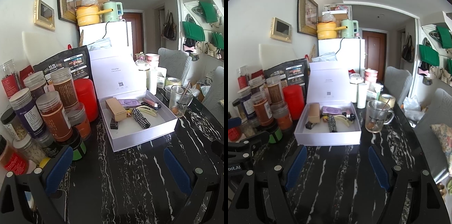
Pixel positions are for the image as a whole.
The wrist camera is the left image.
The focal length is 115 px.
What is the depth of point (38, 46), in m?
0.351
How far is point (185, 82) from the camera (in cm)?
189.1
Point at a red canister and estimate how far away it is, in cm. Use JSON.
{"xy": [85, 97], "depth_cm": 36.9}
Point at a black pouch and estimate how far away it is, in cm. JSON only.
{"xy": [65, 63], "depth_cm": 39.0}
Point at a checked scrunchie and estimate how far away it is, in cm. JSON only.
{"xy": [141, 120], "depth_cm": 39.4}
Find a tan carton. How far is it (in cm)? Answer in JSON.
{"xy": [116, 108], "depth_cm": 39.5}
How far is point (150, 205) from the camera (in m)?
0.192
